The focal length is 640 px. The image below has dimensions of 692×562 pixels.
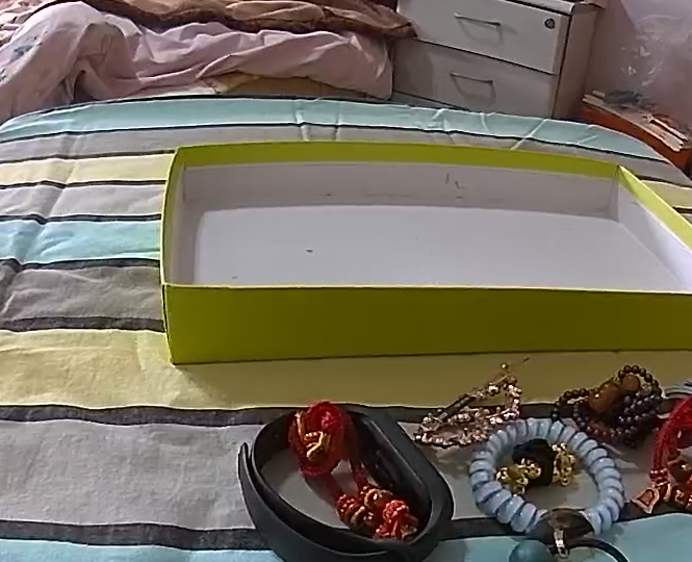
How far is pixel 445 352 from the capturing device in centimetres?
25.1

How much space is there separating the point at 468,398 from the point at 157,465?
109mm

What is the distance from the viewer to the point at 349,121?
0.49 meters

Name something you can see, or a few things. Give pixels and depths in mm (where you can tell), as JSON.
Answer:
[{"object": "striped cloth", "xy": [40, 413], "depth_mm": 202}, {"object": "red bead bracelet", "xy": [357, 486]}, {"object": "black band", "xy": [279, 507]}, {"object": "empty yellow-green tray", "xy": [456, 325], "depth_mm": 244}, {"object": "teal bead", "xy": [529, 559], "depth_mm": 163}, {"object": "pale blue coil tie", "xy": [596, 476]}]

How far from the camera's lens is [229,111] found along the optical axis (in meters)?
0.49

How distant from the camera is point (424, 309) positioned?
23.6 cm

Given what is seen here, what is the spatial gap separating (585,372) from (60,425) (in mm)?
207

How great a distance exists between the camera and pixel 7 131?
0.45 meters

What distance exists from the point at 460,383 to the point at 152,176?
0.800ft

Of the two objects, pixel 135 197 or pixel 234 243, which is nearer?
pixel 234 243

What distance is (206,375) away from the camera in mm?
228

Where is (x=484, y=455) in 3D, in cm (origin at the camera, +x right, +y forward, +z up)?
(4.6, 20.1, -5.6)

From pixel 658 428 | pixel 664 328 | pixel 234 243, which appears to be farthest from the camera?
pixel 234 243

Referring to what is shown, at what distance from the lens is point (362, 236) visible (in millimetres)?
326

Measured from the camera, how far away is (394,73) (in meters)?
1.46

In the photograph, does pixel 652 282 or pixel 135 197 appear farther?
pixel 135 197

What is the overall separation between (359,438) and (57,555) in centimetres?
9.9

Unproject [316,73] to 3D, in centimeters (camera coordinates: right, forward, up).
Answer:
(-4.9, 121.0, 40.9)
